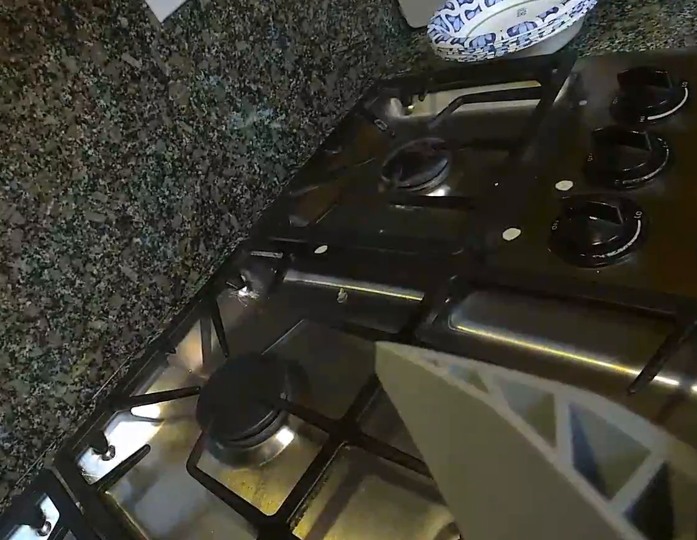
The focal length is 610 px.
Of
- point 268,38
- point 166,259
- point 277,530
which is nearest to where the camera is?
point 277,530

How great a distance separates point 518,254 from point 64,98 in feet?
1.366

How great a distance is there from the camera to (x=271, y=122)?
2.347 ft

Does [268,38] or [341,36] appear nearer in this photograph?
[268,38]

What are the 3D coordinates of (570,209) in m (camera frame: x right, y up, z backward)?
(0.160, 0.042, -0.467)

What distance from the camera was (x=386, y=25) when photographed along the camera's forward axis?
0.850 m

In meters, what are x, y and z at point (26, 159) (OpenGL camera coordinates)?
(-0.290, 0.098, -0.503)

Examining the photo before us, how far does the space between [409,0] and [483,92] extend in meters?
0.256

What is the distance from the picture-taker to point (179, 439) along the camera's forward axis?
0.479m

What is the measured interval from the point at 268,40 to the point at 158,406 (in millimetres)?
440

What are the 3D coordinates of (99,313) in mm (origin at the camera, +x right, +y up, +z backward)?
(-243, -50, -582)

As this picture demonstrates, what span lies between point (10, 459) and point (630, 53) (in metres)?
0.700

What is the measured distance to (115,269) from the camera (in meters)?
0.588

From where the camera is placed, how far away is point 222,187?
2.214ft

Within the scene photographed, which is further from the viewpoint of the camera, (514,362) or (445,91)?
(445,91)

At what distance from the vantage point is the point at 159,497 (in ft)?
1.465

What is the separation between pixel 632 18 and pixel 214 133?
0.453 meters

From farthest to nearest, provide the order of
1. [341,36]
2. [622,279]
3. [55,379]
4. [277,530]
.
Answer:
[341,36]
[55,379]
[622,279]
[277,530]

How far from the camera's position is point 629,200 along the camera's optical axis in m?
0.455

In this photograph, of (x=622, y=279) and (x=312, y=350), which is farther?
(x=312, y=350)

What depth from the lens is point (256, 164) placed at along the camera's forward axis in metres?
0.706

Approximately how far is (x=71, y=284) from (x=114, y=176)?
0.386ft

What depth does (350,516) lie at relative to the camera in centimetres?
39.6
